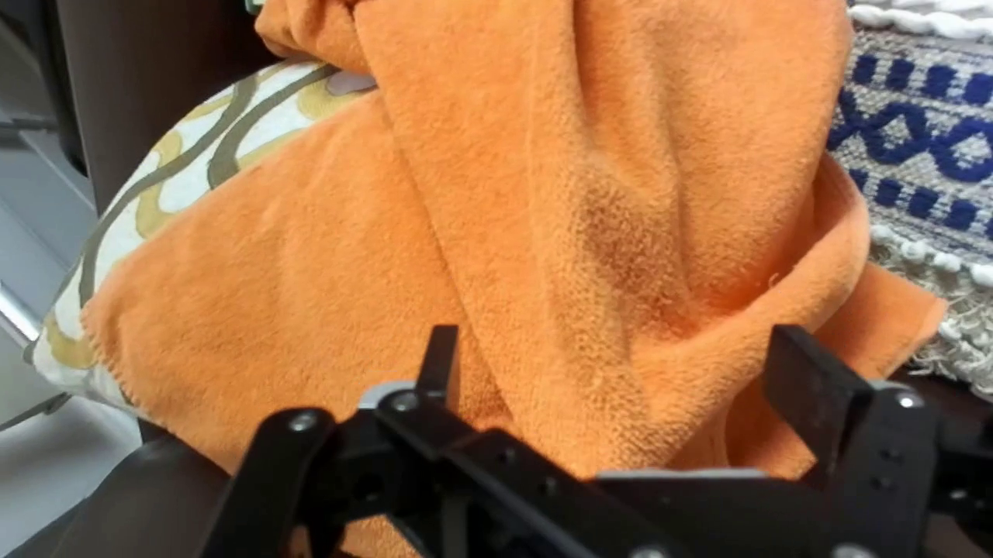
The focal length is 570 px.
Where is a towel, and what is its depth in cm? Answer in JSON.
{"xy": [577, 196], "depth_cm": 18.9}
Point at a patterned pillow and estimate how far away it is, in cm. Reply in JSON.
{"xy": [236, 129], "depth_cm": 36.6}
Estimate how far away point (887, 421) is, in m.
0.106
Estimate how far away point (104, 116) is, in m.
0.442
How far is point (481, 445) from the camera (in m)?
0.094
